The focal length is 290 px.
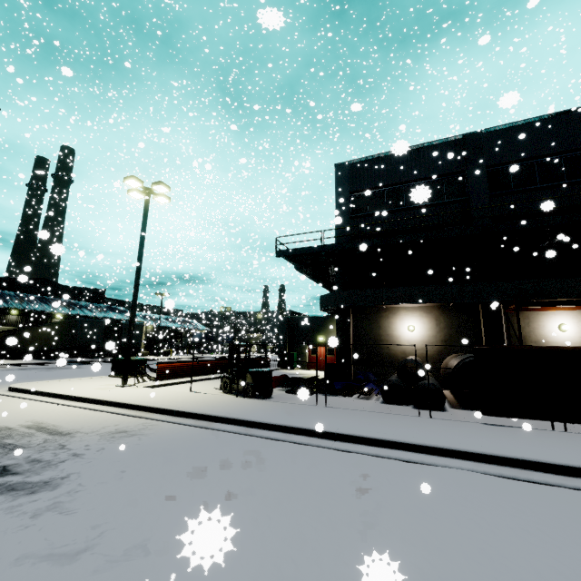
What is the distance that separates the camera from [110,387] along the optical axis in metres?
13.1

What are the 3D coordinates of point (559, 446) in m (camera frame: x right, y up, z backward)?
(5.77, -3.33, -6.22)

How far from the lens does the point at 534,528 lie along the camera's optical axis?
3.72 metres

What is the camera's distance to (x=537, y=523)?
3838 millimetres

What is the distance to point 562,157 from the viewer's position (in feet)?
51.6

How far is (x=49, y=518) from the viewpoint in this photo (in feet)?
12.2

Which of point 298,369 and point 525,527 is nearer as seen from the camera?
point 525,527

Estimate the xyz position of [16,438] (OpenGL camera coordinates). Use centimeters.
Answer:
(-634, -344, -673)

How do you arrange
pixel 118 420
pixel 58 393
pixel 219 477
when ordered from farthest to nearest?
1. pixel 58 393
2. pixel 118 420
3. pixel 219 477

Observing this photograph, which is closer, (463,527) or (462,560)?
(462,560)

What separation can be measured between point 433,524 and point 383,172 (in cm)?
1976

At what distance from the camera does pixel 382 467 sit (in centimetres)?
550

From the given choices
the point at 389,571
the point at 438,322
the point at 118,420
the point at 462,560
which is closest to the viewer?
the point at 389,571

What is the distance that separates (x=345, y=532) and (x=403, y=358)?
48.3ft

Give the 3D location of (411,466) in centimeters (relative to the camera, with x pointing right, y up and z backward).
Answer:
(235, -340, -562)

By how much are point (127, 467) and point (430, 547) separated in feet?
16.3

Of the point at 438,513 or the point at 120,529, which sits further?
the point at 438,513

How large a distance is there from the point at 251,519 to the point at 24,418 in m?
8.63

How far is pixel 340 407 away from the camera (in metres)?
10.6

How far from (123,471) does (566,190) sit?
21954 mm

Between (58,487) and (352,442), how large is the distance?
5.49 metres

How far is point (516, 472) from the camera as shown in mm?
5246

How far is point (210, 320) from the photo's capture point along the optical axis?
237 ft
